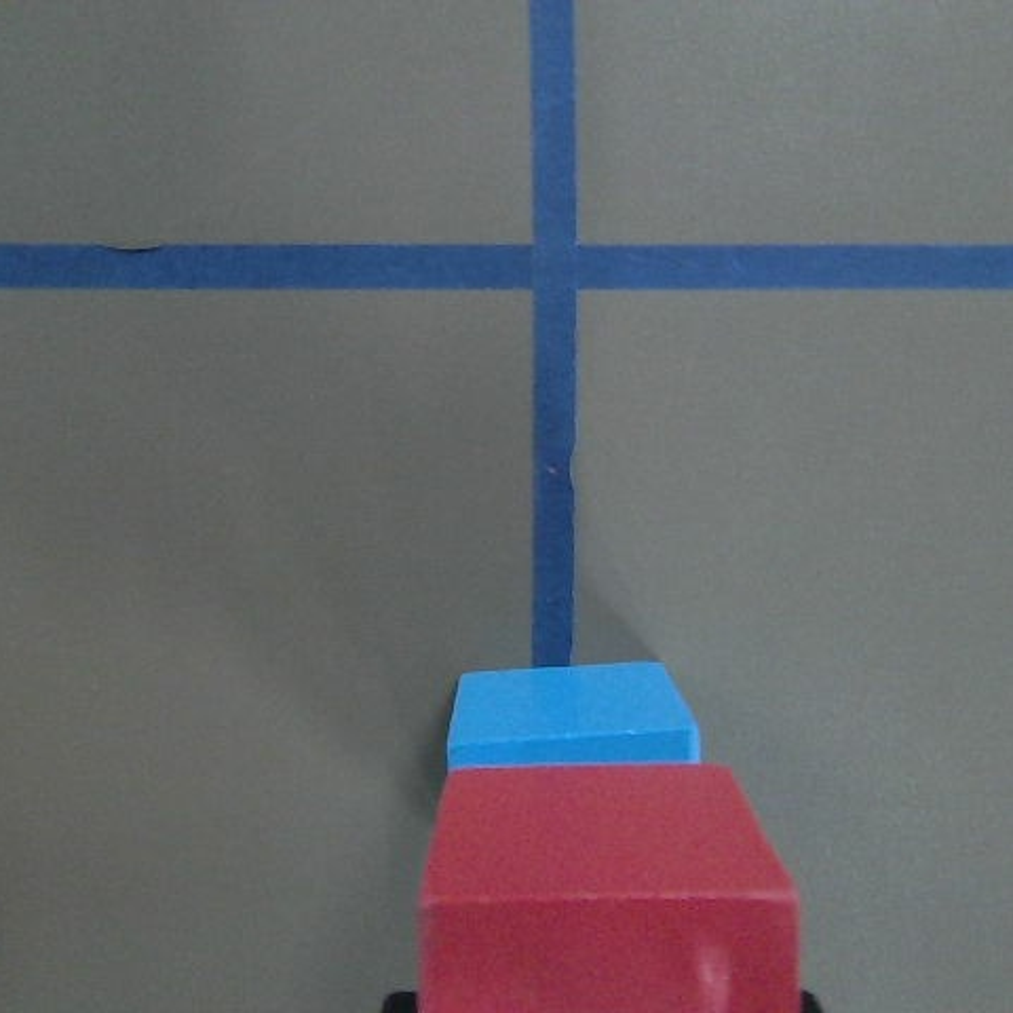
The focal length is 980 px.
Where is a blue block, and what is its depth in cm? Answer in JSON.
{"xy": [575, 720], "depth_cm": 20.0}
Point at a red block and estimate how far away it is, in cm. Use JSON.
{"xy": [604, 885], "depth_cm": 13.4}
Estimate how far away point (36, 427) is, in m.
0.228
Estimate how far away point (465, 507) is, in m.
0.232
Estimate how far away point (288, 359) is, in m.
0.227
